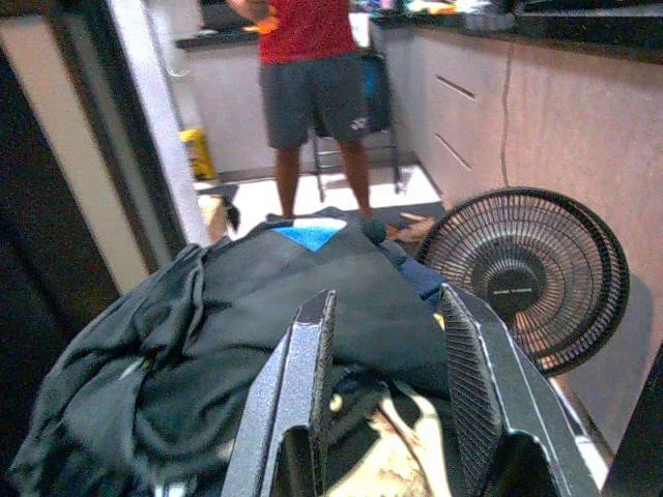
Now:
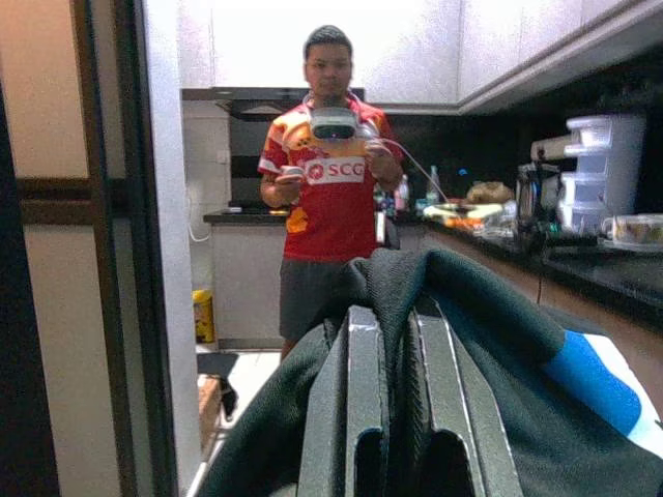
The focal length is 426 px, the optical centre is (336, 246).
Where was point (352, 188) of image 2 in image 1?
out of view
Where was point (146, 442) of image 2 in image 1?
[159, 236]
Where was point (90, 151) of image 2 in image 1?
out of view
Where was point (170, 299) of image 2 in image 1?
[149, 104]
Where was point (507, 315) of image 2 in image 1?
on the gripper
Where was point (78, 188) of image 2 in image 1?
out of view
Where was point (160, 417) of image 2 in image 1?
[165, 214]
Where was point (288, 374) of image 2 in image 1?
on the gripper
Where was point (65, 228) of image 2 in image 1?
[18, 23]
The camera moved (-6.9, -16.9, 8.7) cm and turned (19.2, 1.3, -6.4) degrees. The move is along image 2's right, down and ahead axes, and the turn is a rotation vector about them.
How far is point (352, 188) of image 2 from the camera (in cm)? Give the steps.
Same point in image 1: out of view, so can't triangulate
Estimated depth ≈ 133.3 cm
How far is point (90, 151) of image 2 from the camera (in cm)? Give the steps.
Same point in image 1: out of view, so can't triangulate
Estimated depth ≈ 77.7 cm
